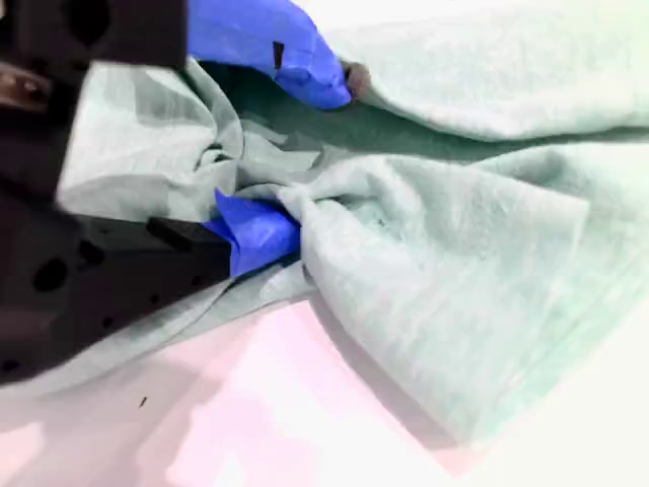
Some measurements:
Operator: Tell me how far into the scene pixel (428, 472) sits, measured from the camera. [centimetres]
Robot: 11.0 centimetres, roughly.
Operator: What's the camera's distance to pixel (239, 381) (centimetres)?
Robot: Close to 13.3 centimetres.
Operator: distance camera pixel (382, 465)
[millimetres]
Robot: 113 millimetres.
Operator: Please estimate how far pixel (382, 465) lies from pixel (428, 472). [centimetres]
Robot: Best guess: 1.1 centimetres.
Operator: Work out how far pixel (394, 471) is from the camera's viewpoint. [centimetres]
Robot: It's 11.2 centimetres away.
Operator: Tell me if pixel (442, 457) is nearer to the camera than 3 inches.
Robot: No.
